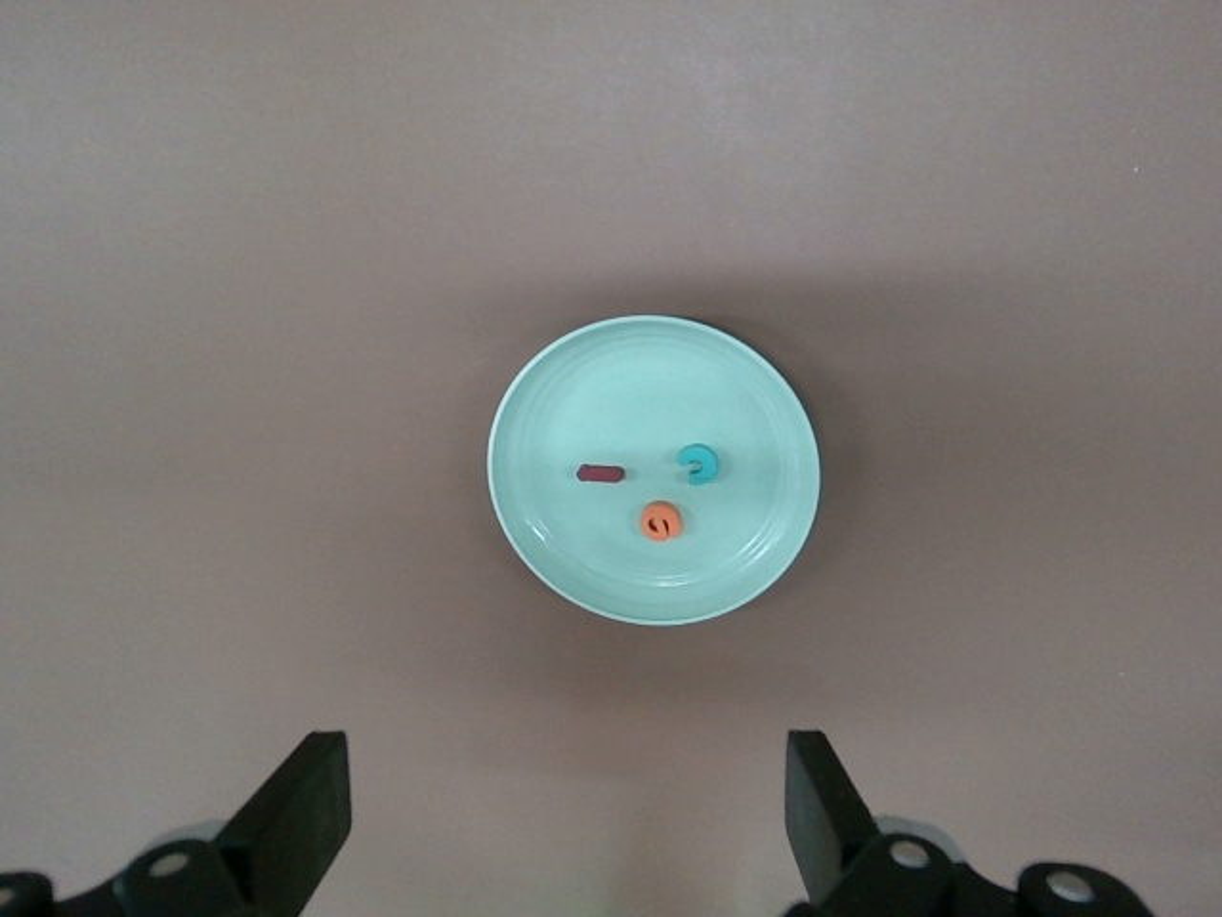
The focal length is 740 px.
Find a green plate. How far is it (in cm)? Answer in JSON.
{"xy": [634, 390], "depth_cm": 44.1}
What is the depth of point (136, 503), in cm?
53.4
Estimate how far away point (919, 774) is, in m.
0.517
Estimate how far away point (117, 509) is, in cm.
53.9
